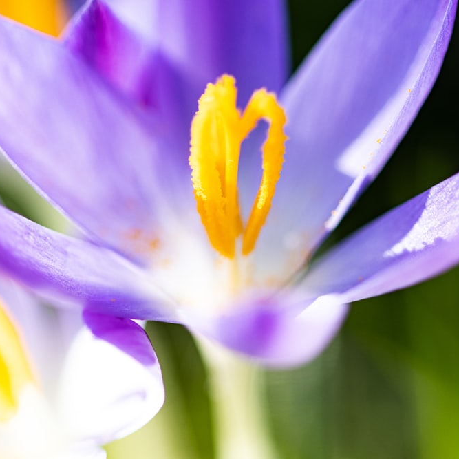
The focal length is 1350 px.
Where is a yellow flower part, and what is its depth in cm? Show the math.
Position in the image: (225, 162)
Edges: (230, 258), (233, 78)
Span in the image = √((233 − 230)² + (258 − 78)²) = 180 px
True span ≈ 1.5 cm
Depth = focal length × true span / span in the image = 1350 × 1.5 / 180 = 11.2 cm
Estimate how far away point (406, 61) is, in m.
0.116
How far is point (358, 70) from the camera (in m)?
0.120
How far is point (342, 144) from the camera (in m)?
0.122
